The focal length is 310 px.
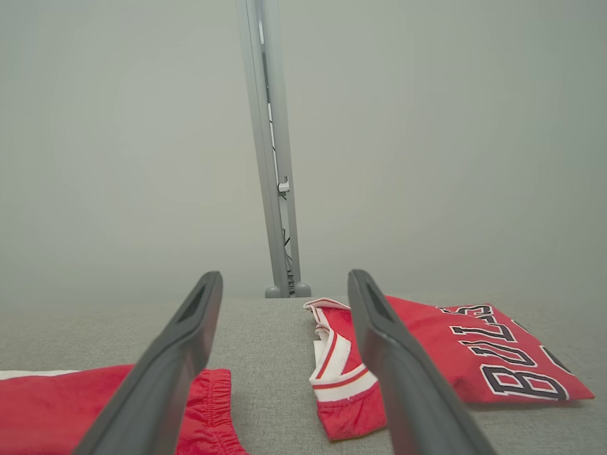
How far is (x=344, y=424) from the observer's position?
0.219m

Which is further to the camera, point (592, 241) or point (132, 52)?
point (592, 241)

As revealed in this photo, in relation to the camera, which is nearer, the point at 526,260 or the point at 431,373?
the point at 431,373

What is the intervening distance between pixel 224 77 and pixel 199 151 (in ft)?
0.496

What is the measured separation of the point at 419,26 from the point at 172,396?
699mm

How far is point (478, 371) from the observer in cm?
24.9

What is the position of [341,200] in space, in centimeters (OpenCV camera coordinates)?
(8.1, -5.7, 69.3)

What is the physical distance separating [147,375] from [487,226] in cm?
76.1

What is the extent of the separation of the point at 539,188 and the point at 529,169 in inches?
1.91

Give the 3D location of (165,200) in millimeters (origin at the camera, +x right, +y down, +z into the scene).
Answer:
(-312, -62, 688)

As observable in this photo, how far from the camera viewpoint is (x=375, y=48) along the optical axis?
0.606 m

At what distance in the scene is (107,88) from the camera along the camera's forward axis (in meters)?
0.623

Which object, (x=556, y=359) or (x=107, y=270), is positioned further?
(x=107, y=270)

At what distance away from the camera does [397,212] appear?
0.695 meters

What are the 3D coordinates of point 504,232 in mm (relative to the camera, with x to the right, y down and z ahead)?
(428, 13, 696)

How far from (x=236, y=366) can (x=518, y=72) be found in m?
0.692

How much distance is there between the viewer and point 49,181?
679 millimetres

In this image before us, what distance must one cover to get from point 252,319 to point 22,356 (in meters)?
0.282

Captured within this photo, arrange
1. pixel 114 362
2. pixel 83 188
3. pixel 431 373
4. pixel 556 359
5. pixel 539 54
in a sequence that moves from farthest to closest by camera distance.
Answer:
1. pixel 83 188
2. pixel 539 54
3. pixel 114 362
4. pixel 556 359
5. pixel 431 373

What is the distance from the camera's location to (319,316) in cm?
34.0

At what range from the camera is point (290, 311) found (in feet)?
1.354

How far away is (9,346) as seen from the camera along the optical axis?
35.7 centimetres

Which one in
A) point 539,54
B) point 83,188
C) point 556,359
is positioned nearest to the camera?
point 556,359
